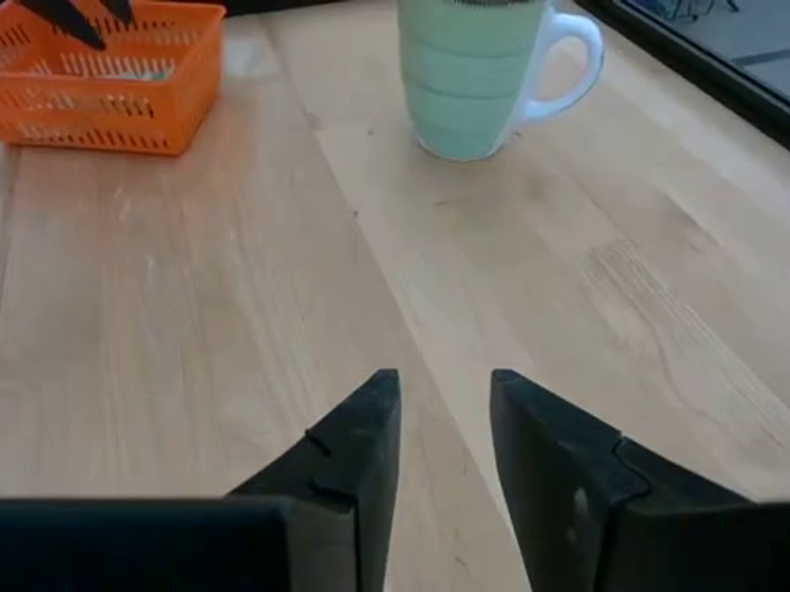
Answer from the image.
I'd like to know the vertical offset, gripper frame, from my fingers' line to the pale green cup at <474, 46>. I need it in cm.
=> Up by 8.1 centimetres
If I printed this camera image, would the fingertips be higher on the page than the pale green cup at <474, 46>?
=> No
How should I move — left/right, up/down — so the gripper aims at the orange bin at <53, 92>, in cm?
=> Left by 20.8 centimetres; up by 6.0 centimetres
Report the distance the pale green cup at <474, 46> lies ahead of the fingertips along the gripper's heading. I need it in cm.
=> 20.8 centimetres
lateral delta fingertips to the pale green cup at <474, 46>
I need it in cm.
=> Right by 3.2 centimetres
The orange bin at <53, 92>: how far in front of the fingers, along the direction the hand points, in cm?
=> 23.4 centimetres
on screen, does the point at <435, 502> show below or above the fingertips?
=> Below
